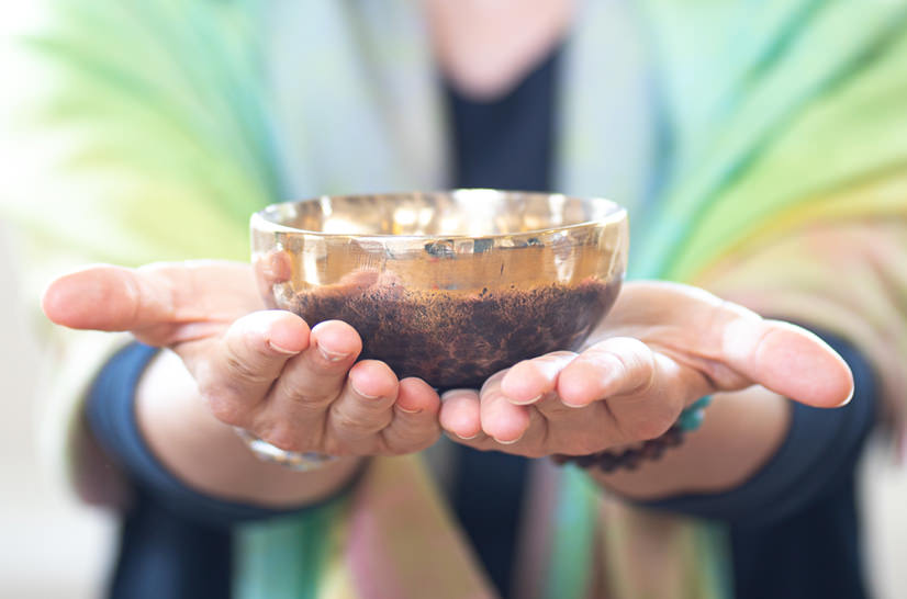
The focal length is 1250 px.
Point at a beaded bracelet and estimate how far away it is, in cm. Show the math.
Position in the image: (646, 447)
Opposite edges: (558, 464), (710, 402)
Size in pixels = √((710 − 558)² + (464 − 402)²) = 164 px
Actual size ≈ 6.5 cm
Depth = focal length × actual size / size in pixels = 1250 × 6.5 / 164 = 49.5 cm
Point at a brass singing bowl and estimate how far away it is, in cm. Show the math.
Position in the image: (446, 274)
Opposite edges: (255, 268), (620, 281)
Size in pixels = √((620 − 255)² + (281 − 268)²) = 365 px
Actual size ≈ 12.3 cm
Depth = focal length × actual size / size in pixels = 1250 × 12.3 / 365 = 42.1 cm
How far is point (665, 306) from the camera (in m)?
0.454
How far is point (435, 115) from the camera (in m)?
0.718
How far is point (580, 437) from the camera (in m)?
0.422
